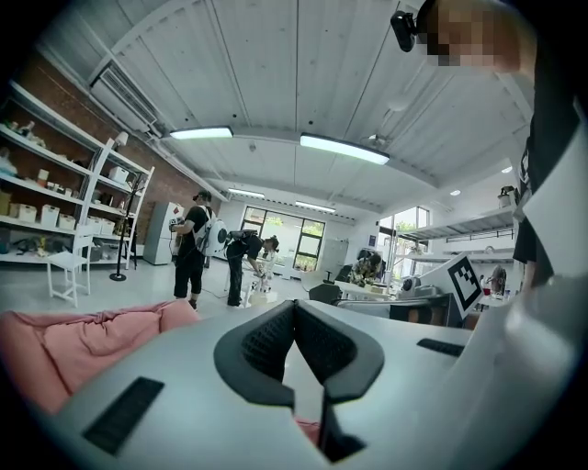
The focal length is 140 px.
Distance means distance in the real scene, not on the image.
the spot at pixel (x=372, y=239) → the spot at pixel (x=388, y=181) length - 9.3 feet
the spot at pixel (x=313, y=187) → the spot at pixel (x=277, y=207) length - 5.4 feet
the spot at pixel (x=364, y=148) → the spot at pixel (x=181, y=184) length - 15.8 feet
